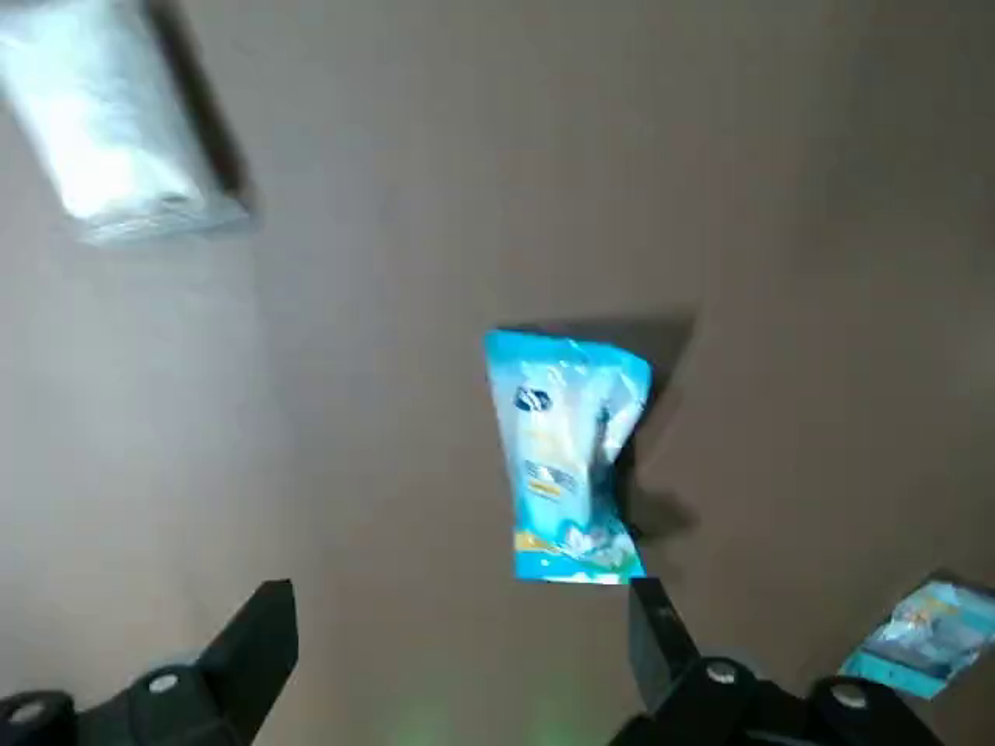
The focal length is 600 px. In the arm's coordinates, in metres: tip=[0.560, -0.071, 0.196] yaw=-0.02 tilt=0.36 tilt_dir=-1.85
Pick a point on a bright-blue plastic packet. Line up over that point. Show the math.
Bright-blue plastic packet: at (568, 395)
Going straight down, the gripper lands at: (518, 314)
Gap right in the image ≈ 0.029 m
Gap up in the image ≈ -0.043 m
Image right, in the arm's axes = (cos(yaw), sin(yaw)) = (cos(-0.02), sin(-0.02)) = (1.000, -0.020)
Image up, in the arm's axes = (-sin(yaw), cos(yaw)) = (0.020, 1.000)
Move = gap right × image right + gap up × image up = 0.029 × (1.000, -0.020) + (-0.043) × (0.020, 1.000) = (0.028, -0.044) m
New position = tip + move = (0.560, -0.071) + (0.028, -0.044) = (0.588, -0.115) m
Length of the move = √(0.028² + (-0.044)²) = 0.052 m
Lined up before moving (within 0.02 m)? 0.052 ≥ 0.02, so no
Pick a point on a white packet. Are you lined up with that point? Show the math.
White packet: at (87, 81)
Going straight down, the gripper lands at: (518, 314)
Gap right in the image ≈ -0.197 m
Gap up in the image ≈ 0.119 m
Image right, in the arm's axes = (cos(yaw), sin(yaw)) = (cos(-0.02), sin(-0.02)) = (1.000, -0.020)
Image up, in the arm's axes = (-sin(yaw), cos(yaw)) = (0.020, 1.000)
Move = gap right × image right + gap up × image up = -0.197 × (1.000, -0.020) + 0.119 × (0.020, 1.000) = (-0.195, 0.123) m
New position = tip + move = (0.560, -0.071) + (-0.195, 0.123) = (0.365, 0.052) m
Length of the move = √((-0.195)² + 0.123²) = 0.231 m
Lined up (within 0.02 m)? 0.231 ≥ 0.02, so no
